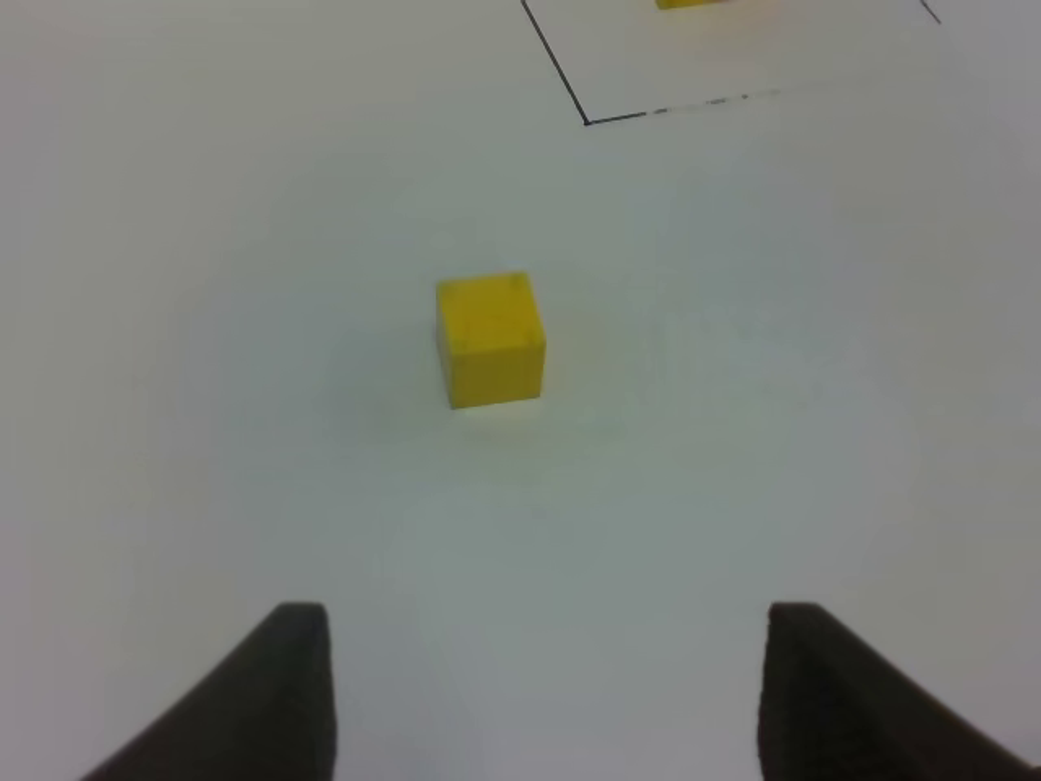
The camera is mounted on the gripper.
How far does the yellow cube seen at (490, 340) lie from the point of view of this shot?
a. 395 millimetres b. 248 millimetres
a. 395 millimetres
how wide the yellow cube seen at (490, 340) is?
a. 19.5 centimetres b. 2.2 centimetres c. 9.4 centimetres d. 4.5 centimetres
d. 4.5 centimetres
